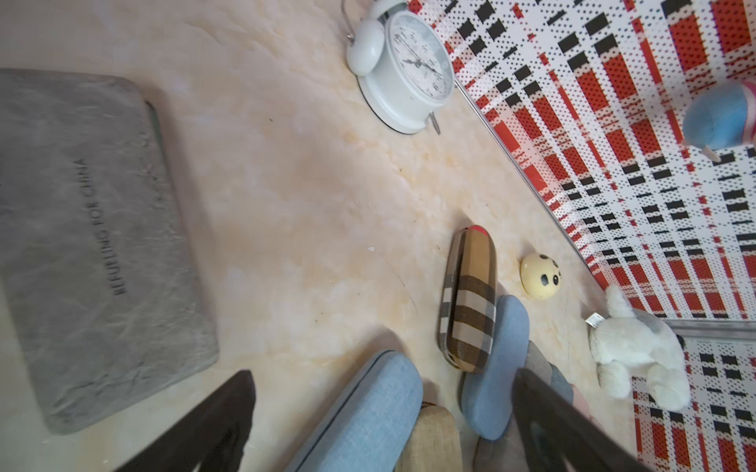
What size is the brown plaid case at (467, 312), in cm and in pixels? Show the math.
True size ≈ 15.3 cm
Endpoints: (461, 369), (478, 225)
Size in the image = √((478 − 461)² + (369 − 225)²) = 145 px
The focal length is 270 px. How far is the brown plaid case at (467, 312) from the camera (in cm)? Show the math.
Distance = focal length × true size ÷ size in the image = 270 × 15.3 ÷ 145 = 28.5 cm
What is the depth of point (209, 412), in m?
0.07
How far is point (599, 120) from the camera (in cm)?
44.8
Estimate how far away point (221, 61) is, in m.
0.21
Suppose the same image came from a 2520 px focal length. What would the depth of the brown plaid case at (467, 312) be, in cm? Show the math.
Distance = focal length × true size ÷ size in the image = 2520 × 15.3 ÷ 145 = 265.9 cm
